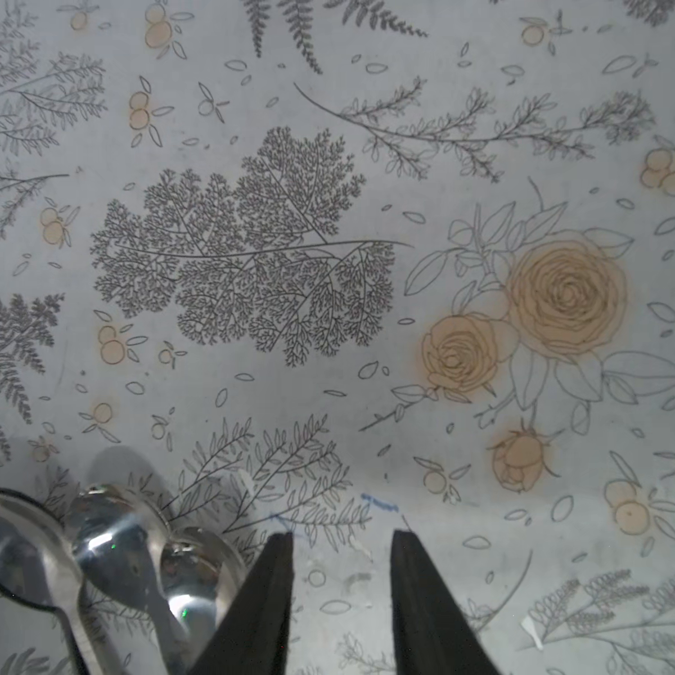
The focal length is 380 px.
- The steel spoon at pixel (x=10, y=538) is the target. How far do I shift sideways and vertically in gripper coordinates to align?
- 12.6cm to the left, 3.9cm down
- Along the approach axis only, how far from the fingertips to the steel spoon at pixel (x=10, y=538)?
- 3.3cm
